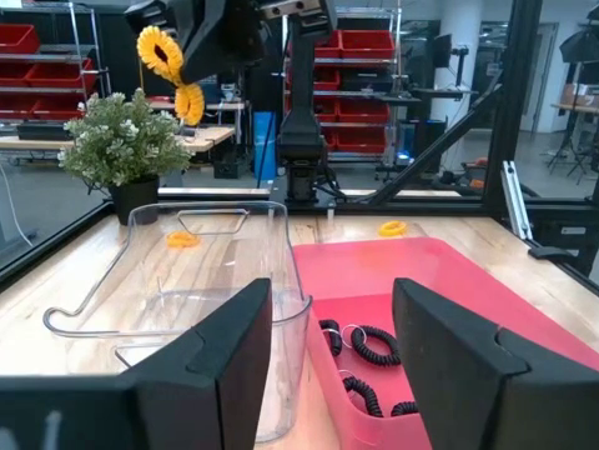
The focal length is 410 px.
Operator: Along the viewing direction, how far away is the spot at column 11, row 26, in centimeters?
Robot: 346.5
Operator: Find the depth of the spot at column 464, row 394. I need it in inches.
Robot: 2.8
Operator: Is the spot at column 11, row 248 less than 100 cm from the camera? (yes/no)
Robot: no
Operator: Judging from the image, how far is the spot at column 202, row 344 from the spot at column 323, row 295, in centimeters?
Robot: 41.2
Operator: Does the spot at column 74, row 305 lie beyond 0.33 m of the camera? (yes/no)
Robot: yes
